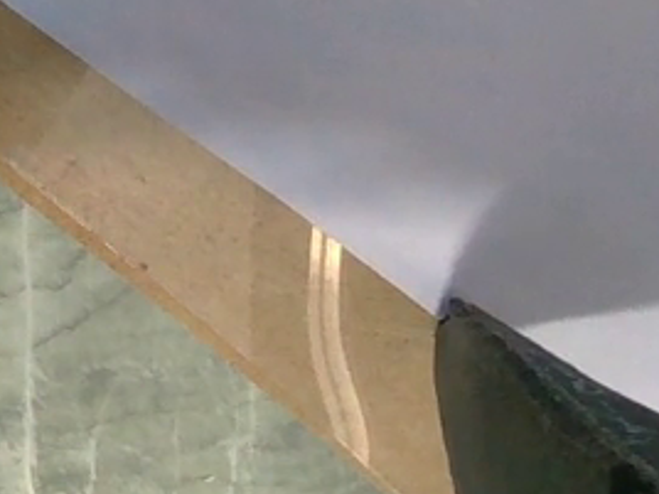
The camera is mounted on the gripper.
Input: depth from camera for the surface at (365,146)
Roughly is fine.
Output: Roughly 13cm.
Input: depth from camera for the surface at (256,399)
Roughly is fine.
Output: Roughly 17cm.
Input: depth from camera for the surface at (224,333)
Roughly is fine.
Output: Roughly 16cm.
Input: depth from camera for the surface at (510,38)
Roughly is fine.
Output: Roughly 12cm.
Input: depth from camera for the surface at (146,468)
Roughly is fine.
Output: Roughly 19cm.
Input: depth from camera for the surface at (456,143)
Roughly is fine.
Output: Roughly 13cm.
